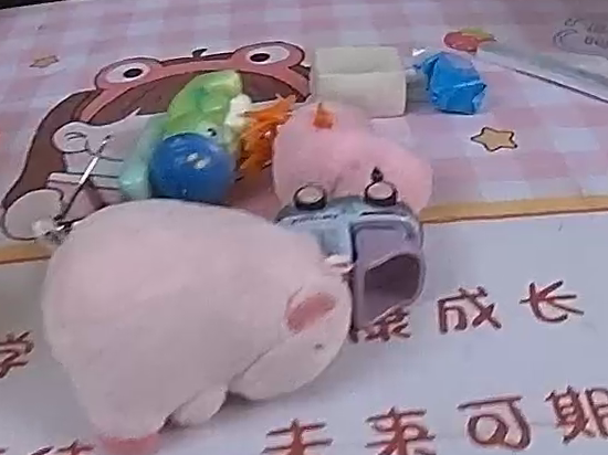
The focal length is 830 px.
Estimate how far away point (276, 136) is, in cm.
38.0
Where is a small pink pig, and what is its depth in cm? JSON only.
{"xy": [170, 305], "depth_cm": 26.1}
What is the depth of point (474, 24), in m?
0.594
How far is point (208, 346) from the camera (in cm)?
27.0
